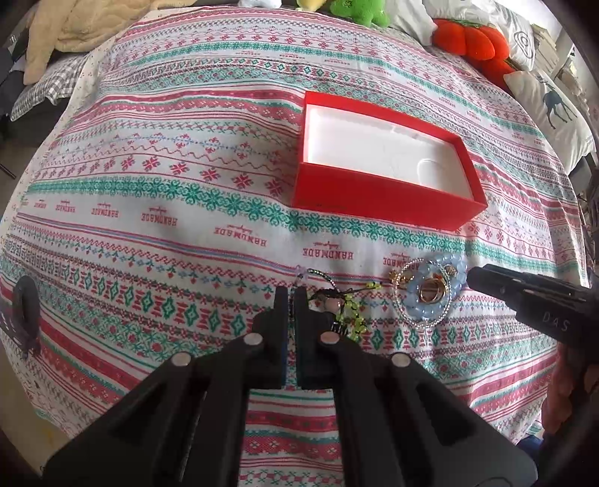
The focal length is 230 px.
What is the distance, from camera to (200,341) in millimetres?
140

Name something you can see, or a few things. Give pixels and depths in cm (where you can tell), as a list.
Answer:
- red box (382, 201): 16.8 cm
- yellow-green bead bracelet (352, 303)
- pale blue bead bracelet (455, 270)
- thin beaded strand (317, 275)

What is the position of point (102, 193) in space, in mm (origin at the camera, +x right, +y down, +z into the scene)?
(-175, -41, 161)

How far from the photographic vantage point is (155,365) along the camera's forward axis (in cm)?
12.4

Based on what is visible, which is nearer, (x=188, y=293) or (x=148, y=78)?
(x=188, y=293)

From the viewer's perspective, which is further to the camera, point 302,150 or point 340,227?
point 340,227

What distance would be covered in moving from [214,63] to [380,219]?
0.279 meters

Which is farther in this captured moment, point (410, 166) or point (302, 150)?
point (410, 166)

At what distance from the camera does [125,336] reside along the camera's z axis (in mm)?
128

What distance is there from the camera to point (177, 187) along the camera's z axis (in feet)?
0.538

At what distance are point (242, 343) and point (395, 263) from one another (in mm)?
151

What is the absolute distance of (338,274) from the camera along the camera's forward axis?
0.570 ft

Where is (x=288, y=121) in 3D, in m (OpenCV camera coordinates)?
(-0.001, -0.118, 0.218)

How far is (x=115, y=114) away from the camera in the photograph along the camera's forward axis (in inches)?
7.50

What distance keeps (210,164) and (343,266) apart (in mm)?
139

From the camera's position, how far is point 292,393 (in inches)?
5.06

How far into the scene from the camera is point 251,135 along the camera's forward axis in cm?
19.7
